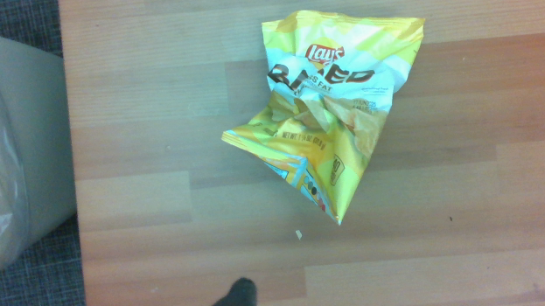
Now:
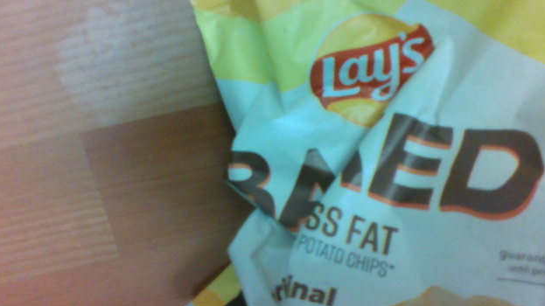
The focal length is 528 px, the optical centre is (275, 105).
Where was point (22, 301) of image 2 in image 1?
[188, 126]
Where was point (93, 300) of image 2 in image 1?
[212, 130]
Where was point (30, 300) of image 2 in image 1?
[191, 126]
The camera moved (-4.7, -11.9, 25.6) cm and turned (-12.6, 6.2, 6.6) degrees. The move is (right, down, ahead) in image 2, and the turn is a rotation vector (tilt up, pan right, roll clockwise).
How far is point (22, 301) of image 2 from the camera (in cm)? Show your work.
Match in image 1: (188, 126)
Lens distortion: small
With the camera's turn undone = (188, 126) rotated by (12.6, -6.2, -6.6) degrees = (123, 22)
Parallax in y = 22 - 301 = -279 px
Pixels from centre = 22 - 105 = -83 px
Depth = (focal length · move down - pixels from centre · move ahead) / parallax = (528 · (-11.9) - (-83) · 25.6) / (-279) = (-6283.2 - (-2124.8)) / (-279) = -4158.4 / (-279) = 14.9 cm
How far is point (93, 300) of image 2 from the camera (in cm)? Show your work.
Match in image 1: (212, 130)
Lens distortion: small
With the camera's turn undone = (212, 130) rotated by (12.6, -6.2, -6.6) degrees = (148, 23)
Parallax in y = 23 - 300 = -277 px
Pixels from centre = 23 - 105 = -82 px
Depth = (focal length · move down - pixels from centre · move ahead) / parallax = (528 · (-11.9) - (-82) · 25.6) / (-277) = (-6283.2 - (-2099.2)) / (-277) = -4184 / (-277) = 15.1 cm
